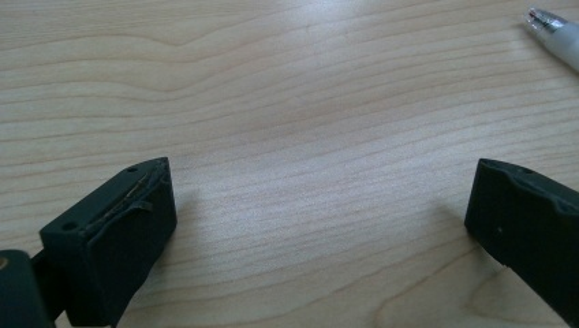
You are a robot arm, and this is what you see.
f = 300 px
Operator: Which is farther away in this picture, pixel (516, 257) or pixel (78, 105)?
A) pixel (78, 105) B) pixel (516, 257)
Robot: A) pixel (78, 105)
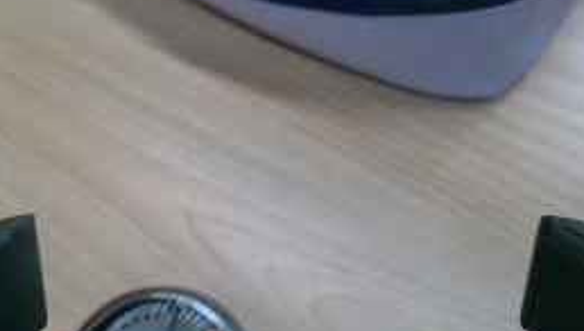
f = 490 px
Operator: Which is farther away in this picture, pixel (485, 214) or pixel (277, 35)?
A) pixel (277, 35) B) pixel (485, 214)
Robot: A) pixel (277, 35)
